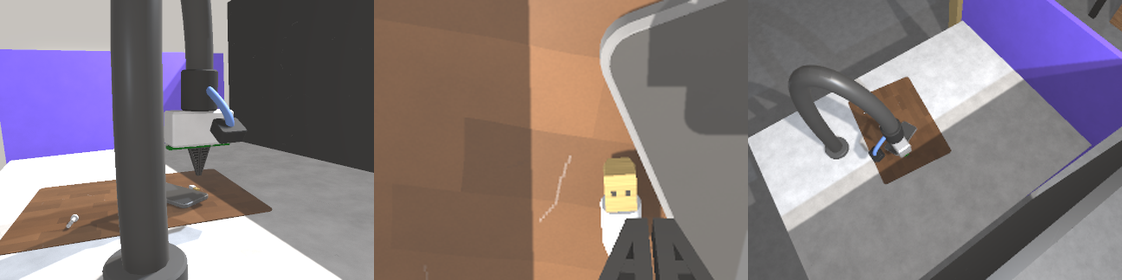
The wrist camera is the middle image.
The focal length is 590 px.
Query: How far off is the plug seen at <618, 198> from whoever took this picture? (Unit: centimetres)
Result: The estimated depth of the plug seen at <618, 198> from the camera is 15.1 centimetres.
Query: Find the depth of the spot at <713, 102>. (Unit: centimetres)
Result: Looking through the camera, the spot at <713, 102> is about 13.4 centimetres away.
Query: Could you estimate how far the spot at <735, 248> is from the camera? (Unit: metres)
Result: The spot at <735, 248> is at a depth of 0.160 metres.
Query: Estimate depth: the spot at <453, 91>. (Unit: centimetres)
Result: The distance from the camera to the spot at <453, 91> is 14.4 centimetres.
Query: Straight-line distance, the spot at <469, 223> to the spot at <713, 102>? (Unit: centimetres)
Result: Taking depth into account, the spot at <469, 223> and the spot at <713, 102> are 7.6 centimetres apart.
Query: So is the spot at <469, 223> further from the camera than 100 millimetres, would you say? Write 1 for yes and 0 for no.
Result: 1
